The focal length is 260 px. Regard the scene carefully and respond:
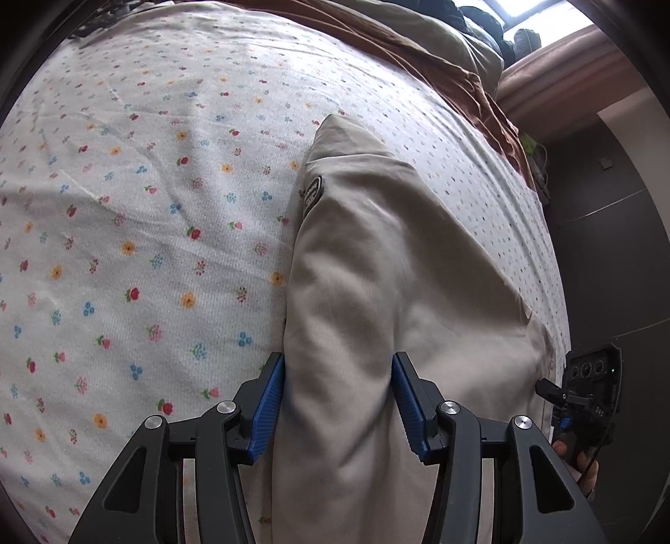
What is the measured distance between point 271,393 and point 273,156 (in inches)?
5.72

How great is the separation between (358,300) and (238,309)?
58 mm

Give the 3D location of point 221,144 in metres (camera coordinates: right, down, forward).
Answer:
(-0.074, -0.095, 0.135)

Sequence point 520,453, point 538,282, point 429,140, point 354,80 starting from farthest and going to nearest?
point 538,282 > point 429,140 > point 354,80 > point 520,453

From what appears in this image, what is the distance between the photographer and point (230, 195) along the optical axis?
0.131 meters

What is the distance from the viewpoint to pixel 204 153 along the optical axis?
0.420 ft

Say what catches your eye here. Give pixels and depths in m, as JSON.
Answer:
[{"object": "beige garment", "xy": [377, 293], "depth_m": 0.106}, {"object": "flowered bedsheet", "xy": [147, 209], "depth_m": 0.104}]

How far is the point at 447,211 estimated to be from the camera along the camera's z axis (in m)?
0.142

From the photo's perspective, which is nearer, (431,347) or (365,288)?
(365,288)

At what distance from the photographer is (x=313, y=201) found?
0.120 metres

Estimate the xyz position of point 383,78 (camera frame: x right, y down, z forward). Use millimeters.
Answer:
(71, -317, 284)

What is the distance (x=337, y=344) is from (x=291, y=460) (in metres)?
0.051

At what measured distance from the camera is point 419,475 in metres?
0.096

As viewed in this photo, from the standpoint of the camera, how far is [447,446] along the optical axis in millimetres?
61

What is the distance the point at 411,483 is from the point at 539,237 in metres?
0.623

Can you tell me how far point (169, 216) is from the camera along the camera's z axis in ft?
0.362

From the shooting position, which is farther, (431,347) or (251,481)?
(431,347)

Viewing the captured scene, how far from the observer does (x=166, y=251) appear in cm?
10.6
